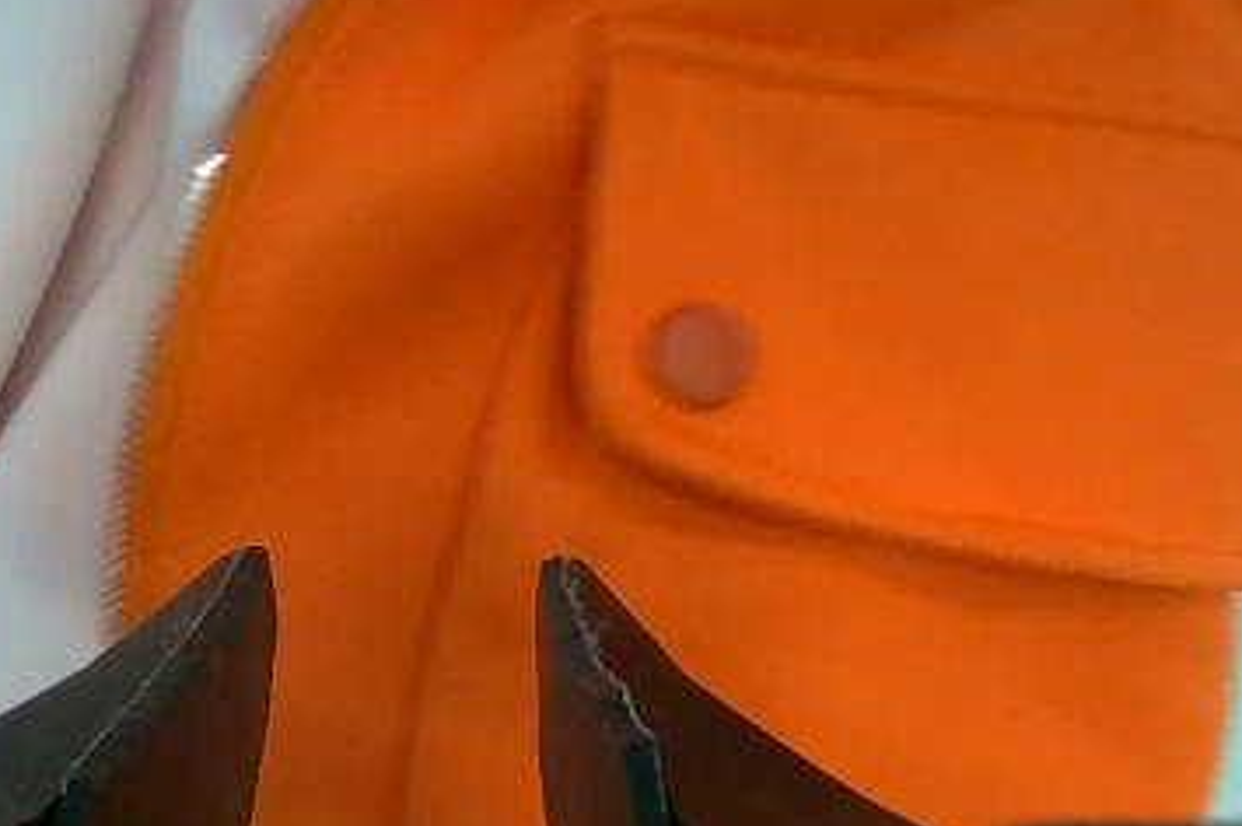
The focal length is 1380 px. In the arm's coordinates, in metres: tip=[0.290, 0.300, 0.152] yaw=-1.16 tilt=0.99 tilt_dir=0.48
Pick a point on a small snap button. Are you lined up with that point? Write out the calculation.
Small snap button: pixel (704, 348)
Spot straight below the gripper: (459, 587)
Error right in the image ≈ 0.038 m
Error up in the image ≈ 0.036 m
Image right, in the arm's axes = (cos(yaw), sin(yaw)) = (cos(-1.16), sin(-1.16)) = (0.399, -0.917)
Image up, in the arm's axes = (-sin(yaw), cos(yaw)) = (0.917, 0.399)
Move = error right · image right + error up · image up = 0.038 · (0.399, -0.917) + 0.036 · (0.917, 0.399) = (0.048, -0.020) m
New position = tip + move = (0.290, 0.300) + (0.048, -0.020) = (0.338, 0.280) m
Distance to move = √(0.048² + (-0.020)²) = 0.052 m
Lined up (within 0.02 m)? 0.052 ≥ 0.02, so no
